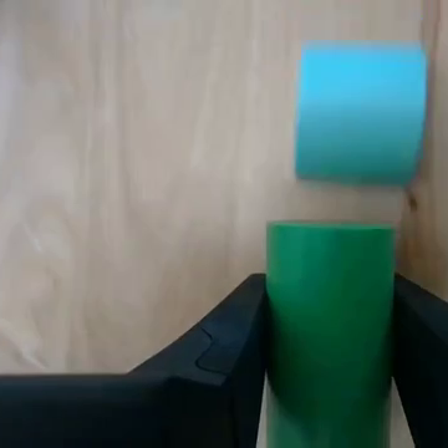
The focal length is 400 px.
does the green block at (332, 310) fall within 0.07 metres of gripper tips Yes
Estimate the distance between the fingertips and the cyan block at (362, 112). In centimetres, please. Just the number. 4.9
